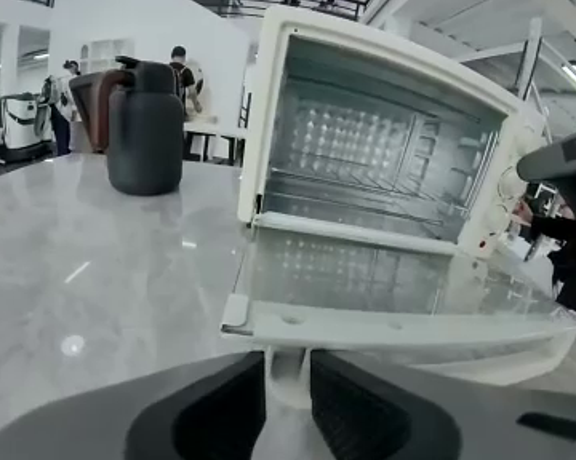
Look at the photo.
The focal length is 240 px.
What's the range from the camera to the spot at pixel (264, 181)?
28.1 centimeters.
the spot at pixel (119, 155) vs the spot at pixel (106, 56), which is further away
The spot at pixel (106, 56).
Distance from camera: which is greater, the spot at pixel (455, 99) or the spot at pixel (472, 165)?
The spot at pixel (472, 165).
